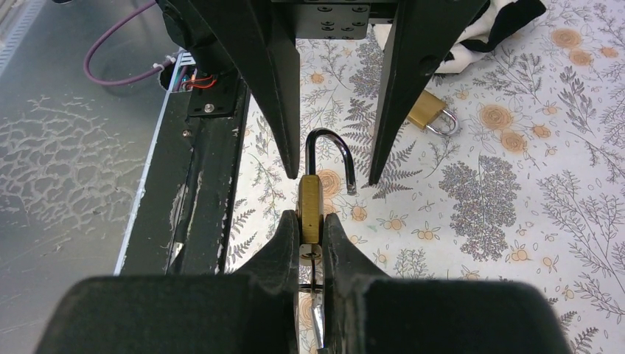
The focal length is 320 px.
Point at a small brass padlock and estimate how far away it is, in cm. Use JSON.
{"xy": [428, 108], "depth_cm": 40.8}
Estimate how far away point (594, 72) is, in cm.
42.2
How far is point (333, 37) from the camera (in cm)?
17.7
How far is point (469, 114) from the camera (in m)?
0.417
